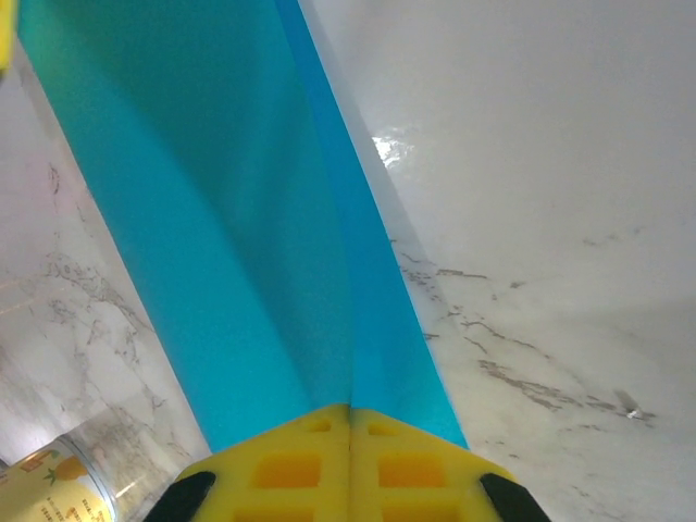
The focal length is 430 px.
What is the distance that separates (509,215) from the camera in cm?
7.4

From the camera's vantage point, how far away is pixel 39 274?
217mm

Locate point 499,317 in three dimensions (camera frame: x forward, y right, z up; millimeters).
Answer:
(81, 29, -10)

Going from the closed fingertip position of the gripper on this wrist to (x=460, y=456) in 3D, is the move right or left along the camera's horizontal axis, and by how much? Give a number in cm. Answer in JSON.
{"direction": "right", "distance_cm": 1.8}

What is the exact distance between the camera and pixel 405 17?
7.2cm

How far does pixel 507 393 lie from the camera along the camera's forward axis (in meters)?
0.09

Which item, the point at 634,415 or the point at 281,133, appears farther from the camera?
the point at 281,133

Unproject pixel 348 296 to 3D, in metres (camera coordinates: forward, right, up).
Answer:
(0.098, 0.000, -0.007)

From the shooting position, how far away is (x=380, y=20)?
7.5cm

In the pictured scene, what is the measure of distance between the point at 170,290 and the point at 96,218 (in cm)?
4.6

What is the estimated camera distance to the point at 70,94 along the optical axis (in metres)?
0.14

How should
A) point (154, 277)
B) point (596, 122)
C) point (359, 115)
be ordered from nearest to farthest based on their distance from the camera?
point (596, 122) < point (359, 115) < point (154, 277)

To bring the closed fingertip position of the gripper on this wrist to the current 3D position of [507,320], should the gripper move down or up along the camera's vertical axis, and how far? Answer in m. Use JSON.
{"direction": "up", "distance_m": 0.026}

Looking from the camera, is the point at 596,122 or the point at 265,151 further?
the point at 265,151

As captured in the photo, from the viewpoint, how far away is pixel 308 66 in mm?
85

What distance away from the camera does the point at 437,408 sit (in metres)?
0.10

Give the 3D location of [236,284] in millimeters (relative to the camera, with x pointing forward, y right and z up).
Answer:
(122, -32, -6)

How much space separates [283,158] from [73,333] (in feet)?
0.61

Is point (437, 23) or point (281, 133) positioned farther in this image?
point (281, 133)

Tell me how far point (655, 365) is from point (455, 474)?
37mm

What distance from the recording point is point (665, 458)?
0.07m

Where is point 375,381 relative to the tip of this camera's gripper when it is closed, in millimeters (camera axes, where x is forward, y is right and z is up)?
(9, 6, 8)

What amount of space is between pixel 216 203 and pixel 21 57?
0.11 metres

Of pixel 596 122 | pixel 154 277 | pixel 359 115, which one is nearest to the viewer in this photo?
pixel 596 122

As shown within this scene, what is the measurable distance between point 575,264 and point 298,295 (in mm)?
63

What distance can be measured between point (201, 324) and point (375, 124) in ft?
0.30

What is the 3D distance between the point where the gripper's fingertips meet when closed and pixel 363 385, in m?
0.01
